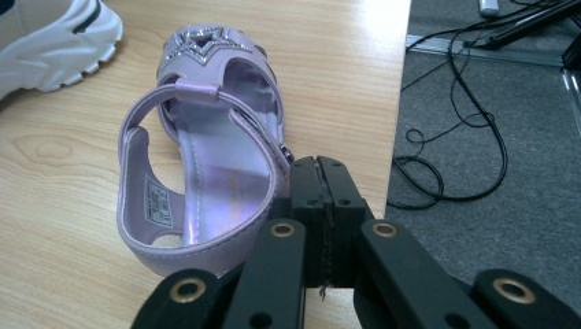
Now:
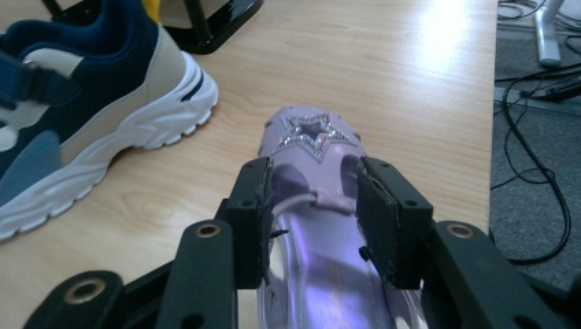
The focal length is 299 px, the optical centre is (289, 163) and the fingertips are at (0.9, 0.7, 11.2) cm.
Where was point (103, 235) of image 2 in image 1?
out of view
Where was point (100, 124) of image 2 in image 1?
out of view
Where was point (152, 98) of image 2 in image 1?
[33, 27]
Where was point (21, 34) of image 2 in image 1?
out of view
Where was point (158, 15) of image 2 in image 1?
out of view
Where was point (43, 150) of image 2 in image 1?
out of view
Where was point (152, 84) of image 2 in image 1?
[27, 8]
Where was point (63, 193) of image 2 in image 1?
out of view
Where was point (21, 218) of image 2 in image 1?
out of view
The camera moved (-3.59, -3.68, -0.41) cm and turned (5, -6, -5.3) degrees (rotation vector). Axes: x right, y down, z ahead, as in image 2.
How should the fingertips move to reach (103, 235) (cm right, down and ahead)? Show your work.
Same point in image 1: out of view, so can't triangulate
Estimated depth ≈ 19.8 cm
Right of the camera ≈ -12.5 cm
Down from the camera ≈ 4.8 cm
Offset = (right, down, depth) − fingertips = (-12.5, 4.8, 19.8) − (0.9, 0.7, 11.2) = (-13.4, 4.1, 8.6) cm
Between the fingers? no
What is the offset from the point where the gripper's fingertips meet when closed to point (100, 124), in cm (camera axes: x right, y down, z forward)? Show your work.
Same point in image 1: out of view, so can't triangulate
Estimated depth ≈ 20.6 cm
Right of the camera ≈ -13.2 cm
Down from the camera ≈ -2.8 cm
Offset = (right, down, depth) − fingertips = (-13.2, -2.8, 20.6) − (0.9, 0.7, 11.2) = (-14.1, -3.5, 9.4) cm
Between the fingers? no
